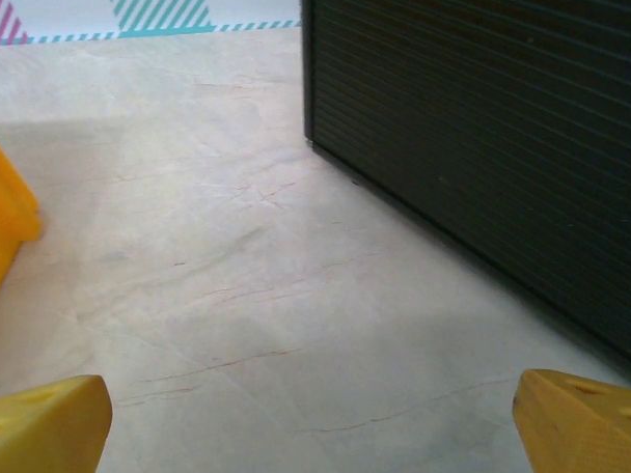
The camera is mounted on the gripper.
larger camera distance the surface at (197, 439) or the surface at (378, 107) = surface at (378, 107)
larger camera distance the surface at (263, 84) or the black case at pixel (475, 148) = surface at (263, 84)
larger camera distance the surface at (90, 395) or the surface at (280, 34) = surface at (280, 34)
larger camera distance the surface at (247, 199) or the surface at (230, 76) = surface at (230, 76)
